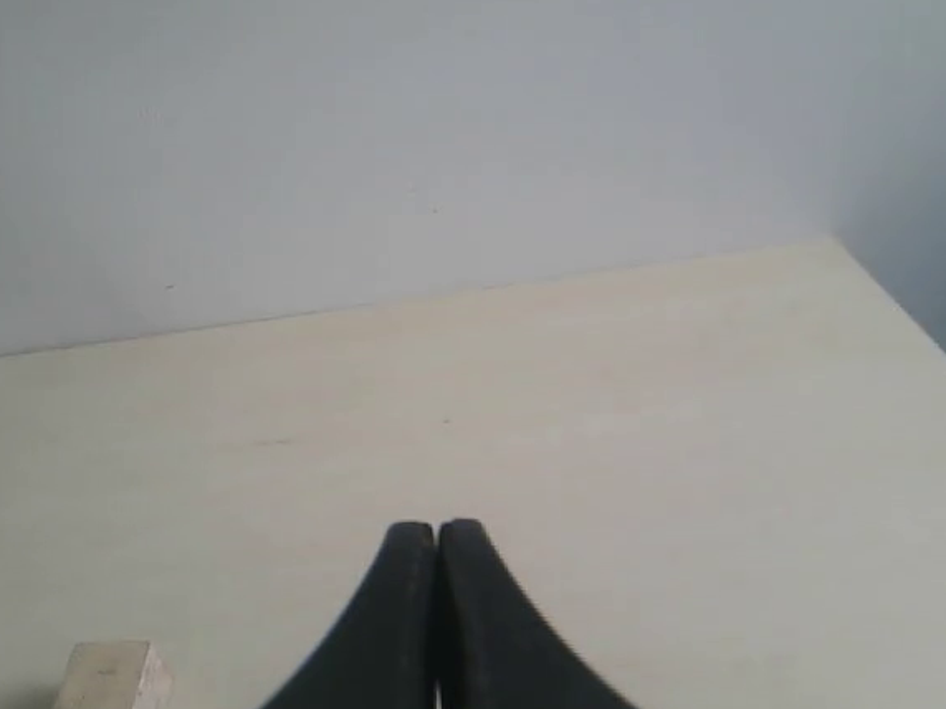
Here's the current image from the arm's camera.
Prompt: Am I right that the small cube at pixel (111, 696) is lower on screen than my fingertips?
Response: yes

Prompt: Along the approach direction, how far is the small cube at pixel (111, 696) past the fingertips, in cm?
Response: 20.6 cm

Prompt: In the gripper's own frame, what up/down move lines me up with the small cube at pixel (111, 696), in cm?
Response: down 21.1 cm

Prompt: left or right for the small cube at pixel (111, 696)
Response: left

